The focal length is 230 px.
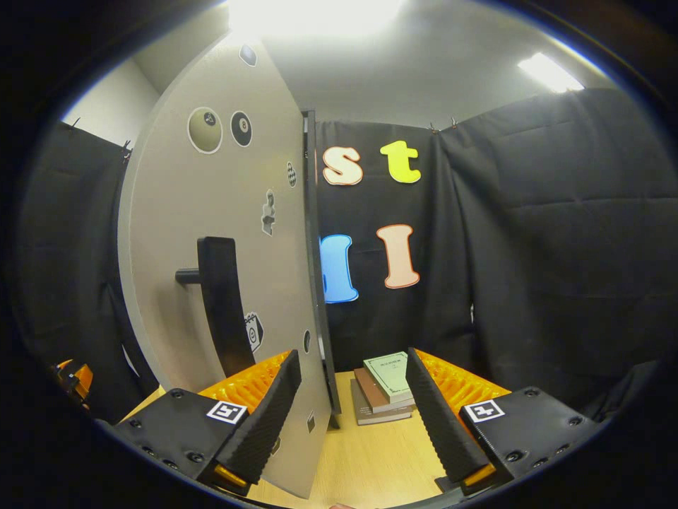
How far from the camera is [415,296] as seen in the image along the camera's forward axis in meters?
0.91

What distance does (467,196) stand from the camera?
849mm

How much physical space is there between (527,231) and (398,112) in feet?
3.36

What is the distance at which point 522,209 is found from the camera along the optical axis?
603 millimetres

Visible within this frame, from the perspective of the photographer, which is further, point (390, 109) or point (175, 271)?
point (390, 109)

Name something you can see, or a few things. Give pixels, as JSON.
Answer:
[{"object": "cabinet door", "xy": [217, 283]}]

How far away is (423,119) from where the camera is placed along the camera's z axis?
1.07 m

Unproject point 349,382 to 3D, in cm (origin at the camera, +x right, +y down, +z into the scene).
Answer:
(3.0, 51.7, 68.5)

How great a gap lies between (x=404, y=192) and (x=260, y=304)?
0.89m

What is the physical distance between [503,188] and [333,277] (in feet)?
2.58

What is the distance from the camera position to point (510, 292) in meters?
0.65

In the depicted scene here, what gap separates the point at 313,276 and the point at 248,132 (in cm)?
29.8

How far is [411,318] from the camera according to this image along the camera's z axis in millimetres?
898

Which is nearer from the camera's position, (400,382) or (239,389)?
(239,389)

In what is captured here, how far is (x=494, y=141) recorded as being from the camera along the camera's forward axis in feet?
2.22

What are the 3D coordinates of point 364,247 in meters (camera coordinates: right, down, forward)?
(0.100, -0.034, 0.895)

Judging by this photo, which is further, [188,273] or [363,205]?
[363,205]

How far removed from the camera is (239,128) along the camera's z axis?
195 millimetres
